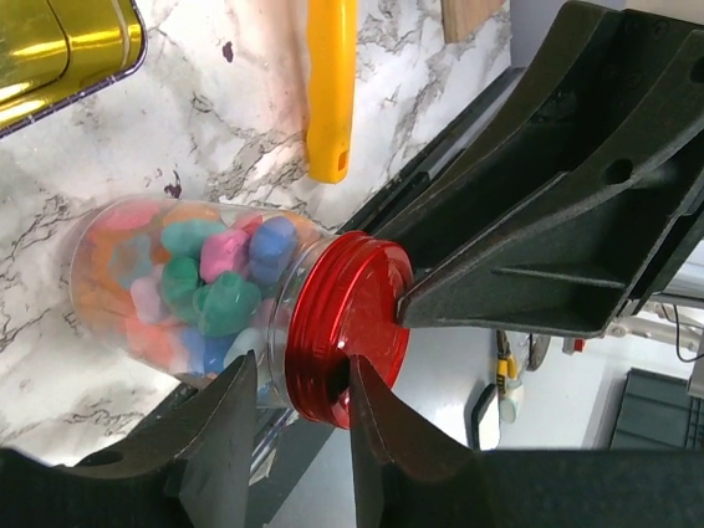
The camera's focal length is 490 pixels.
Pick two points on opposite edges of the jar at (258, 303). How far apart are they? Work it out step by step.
Actual size ≈ 13.9 cm
Edge pixels: (75, 249), (404, 347)
Size in the image = sqrt((404 - 75)^2 + (347 - 249)^2) = 343 px
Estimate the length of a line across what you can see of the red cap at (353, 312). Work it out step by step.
Actual size ≈ 5.8 cm
Edge pixels: (327, 421), (372, 238)
Size in the image = sqrt((372 - 327)^2 + (421 - 238)^2) = 188 px
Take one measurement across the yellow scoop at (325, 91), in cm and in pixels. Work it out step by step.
Actual size ≈ 2.6 cm
Edge pixels: (309, 91), (353, 91)
Size in the image = 353 - 309 = 44 px
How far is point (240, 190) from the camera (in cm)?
27.7
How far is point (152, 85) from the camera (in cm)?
22.0
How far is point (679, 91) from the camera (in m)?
0.14
